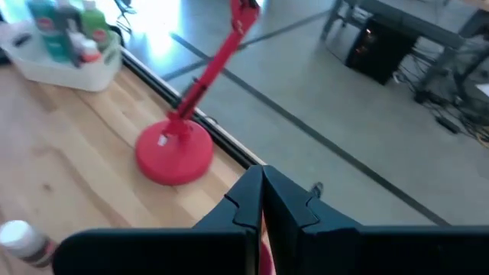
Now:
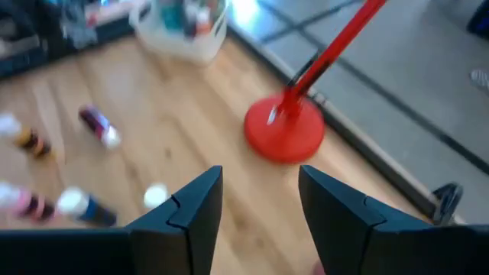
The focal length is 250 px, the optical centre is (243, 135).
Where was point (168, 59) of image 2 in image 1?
[53, 89]
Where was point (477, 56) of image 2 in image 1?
[354, 85]
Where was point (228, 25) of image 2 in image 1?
[122, 56]
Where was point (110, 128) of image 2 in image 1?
out of view
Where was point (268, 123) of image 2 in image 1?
[159, 146]
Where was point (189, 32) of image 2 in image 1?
[75, 61]
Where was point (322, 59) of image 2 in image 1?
[199, 83]
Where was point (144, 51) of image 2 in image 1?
[22, 80]
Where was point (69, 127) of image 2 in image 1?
out of view
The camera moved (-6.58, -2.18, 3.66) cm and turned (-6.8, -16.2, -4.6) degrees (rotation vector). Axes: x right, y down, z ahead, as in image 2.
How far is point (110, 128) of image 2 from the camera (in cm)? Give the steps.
In image 1: out of view, so can't triangulate
Estimated depth ≈ 44.2 cm
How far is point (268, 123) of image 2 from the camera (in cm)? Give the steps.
In image 1: (159, 146)
Lens distortion: small
With the camera's turn undone = (159, 146) rotated by (6.8, 16.2, 4.6) degrees = (233, 113)
Shift in x = 233 - 268 = -35 px
Pixels from centre = 233 - 243 = -10 px
Depth = (focal length * move right - pixels from centre * move ahead) / shift = (250 * (-6.58) - (-10) * 3.66) / (-35) = (-1645 - (-36.6)) / (-35) = -1608.4 / (-35) = 46.0 cm
